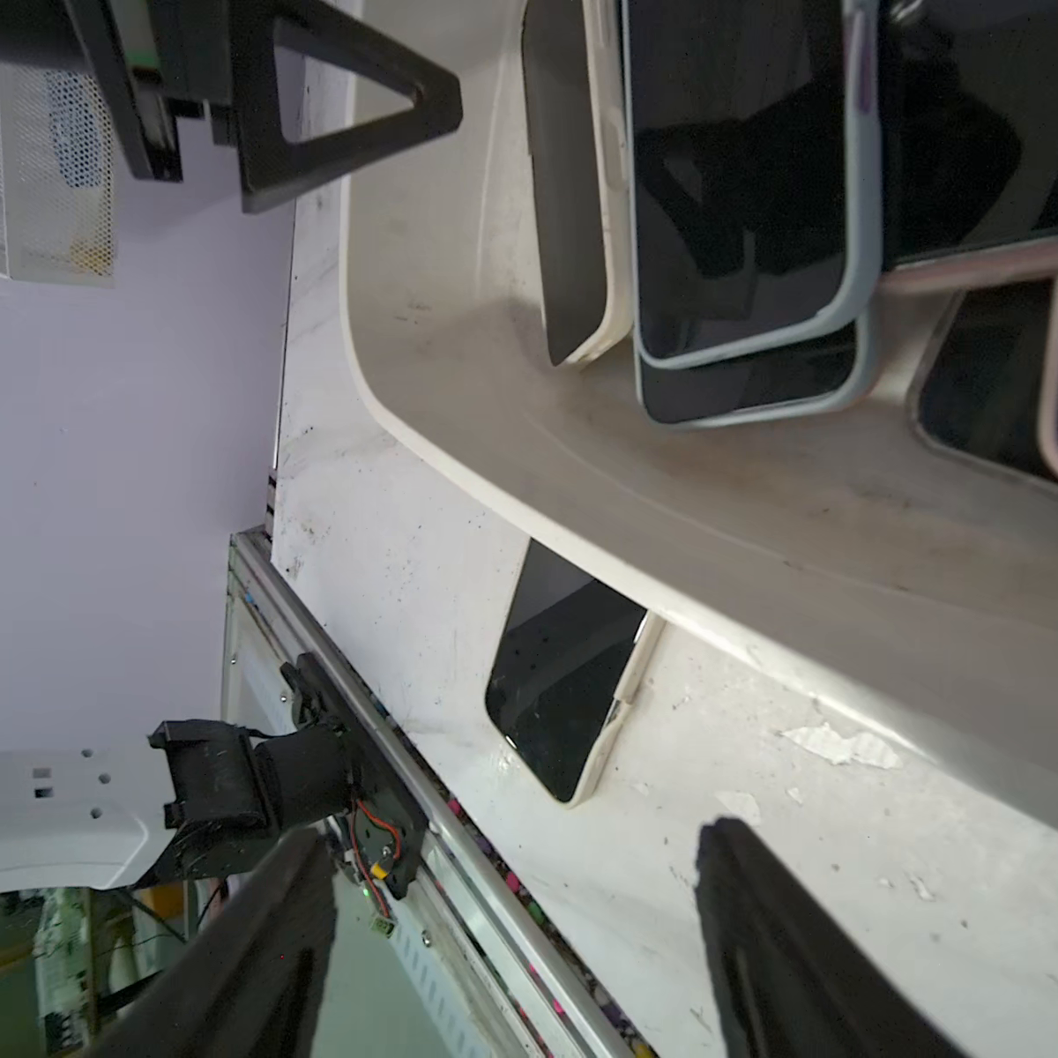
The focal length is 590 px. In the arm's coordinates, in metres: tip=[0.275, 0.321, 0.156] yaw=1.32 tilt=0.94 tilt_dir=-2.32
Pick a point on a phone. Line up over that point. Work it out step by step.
Phone: pixel (752, 78)
Spot straight below the gripper: (867, 672)
Gap right in the picture ≈ -0.013 m
Gap up in the picture ≈ 0.151 m
Picture right, in the arm's axes = (cos(yaw), sin(yaw)) = (cos(1.32), sin(1.32)) = (0.248, 0.969)
Picture up, in the arm's axes = (-sin(yaw), cos(yaw)) = (-0.969, 0.248)
Move = gap right × picture right + gap up × picture up = -0.013 × (0.248, 0.969) + 0.151 × (-0.969, 0.248) = (-0.150, 0.025) m
Target = tip + move = (0.275, 0.321) + (-0.150, 0.025) = (0.125, 0.346) m
Distance to move = √((-0.150)² + 0.025²) = 0.152 m
Lined up before moving (within 0.02 m)? 0.152 ≥ 0.02, so no
